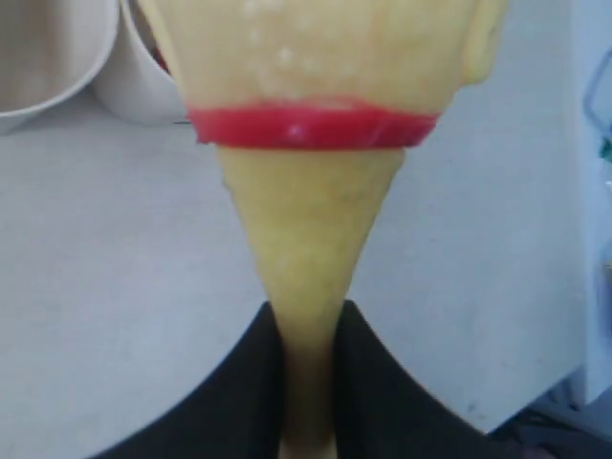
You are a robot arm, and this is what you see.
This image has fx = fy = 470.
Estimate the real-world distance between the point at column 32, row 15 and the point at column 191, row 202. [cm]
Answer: 16.7
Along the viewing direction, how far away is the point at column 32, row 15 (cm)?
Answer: 31.5
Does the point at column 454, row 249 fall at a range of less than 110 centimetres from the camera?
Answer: yes
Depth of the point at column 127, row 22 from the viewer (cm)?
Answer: 22.4
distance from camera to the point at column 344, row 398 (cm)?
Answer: 8.8
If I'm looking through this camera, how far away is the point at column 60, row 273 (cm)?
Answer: 33.2
